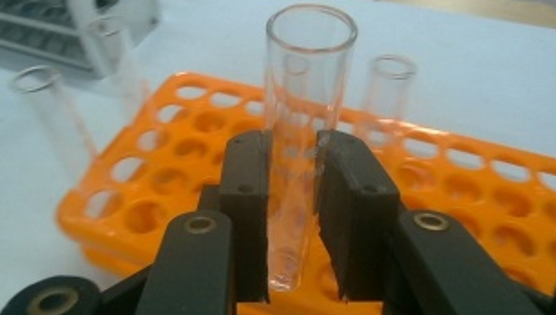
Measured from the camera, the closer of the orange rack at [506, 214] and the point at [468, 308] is the point at [468, 308].
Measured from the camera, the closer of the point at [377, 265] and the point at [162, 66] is the point at [377, 265].
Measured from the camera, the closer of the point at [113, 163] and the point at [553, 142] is the point at [113, 163].
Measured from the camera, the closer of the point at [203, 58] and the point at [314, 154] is the point at [314, 154].
